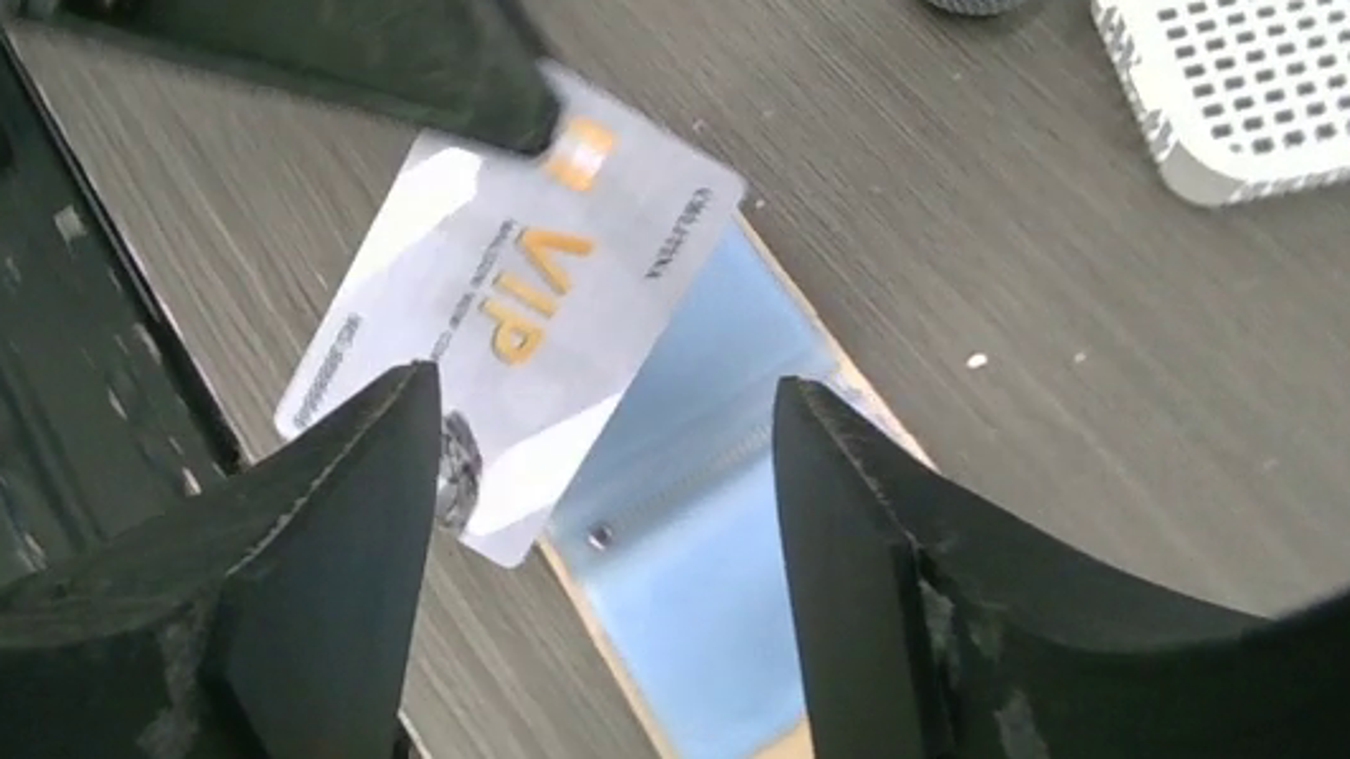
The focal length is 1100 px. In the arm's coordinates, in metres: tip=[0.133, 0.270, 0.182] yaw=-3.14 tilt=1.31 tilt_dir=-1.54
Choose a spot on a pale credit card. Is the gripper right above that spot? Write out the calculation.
Pale credit card: pixel (526, 265)
Going straight down, the gripper lands at: (670, 587)
Gap right in the image ≈ -0.016 m
Gap up in the image ≈ 0.035 m
Image right, in the arm's axes = (cos(yaw), sin(yaw)) = (cos(-3.14), sin(-3.14)) = (-1.000, -0.002)
Image up, in the arm's axes = (-sin(yaw), cos(yaw)) = (0.002, -1.000)
Move = gap right × image right + gap up × image up = -0.016 × (-1.000, -0.002) + 0.035 × (0.002, -1.000) = (0.016, -0.035) m
Target = tip + move = (0.133, 0.270) + (0.016, -0.035) = (0.149, 0.235) m
Length of the move = √(0.016² + (-0.035)²) = 0.038 m
Lined up (within 0.02 m)? 0.038 ≥ 0.02, so no
